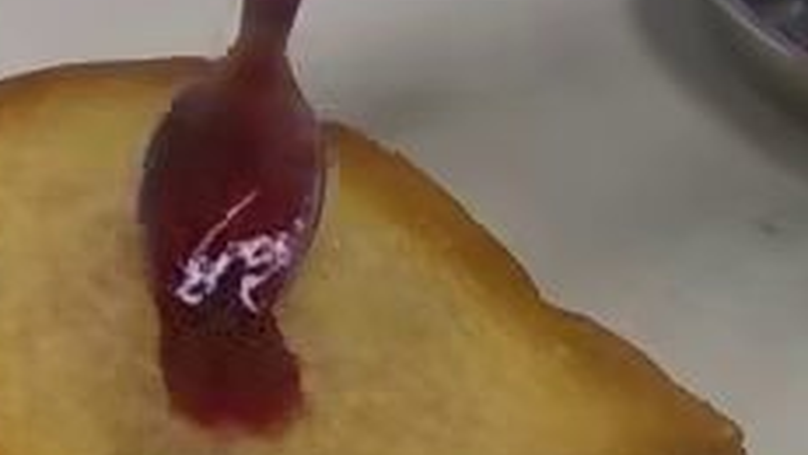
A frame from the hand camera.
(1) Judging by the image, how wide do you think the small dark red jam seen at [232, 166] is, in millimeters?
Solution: The small dark red jam seen at [232, 166]: about 23 mm.
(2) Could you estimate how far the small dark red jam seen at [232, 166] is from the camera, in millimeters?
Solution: Around 195 mm.
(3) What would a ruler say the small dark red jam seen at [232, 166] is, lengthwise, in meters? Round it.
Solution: Roughly 0.06 m.
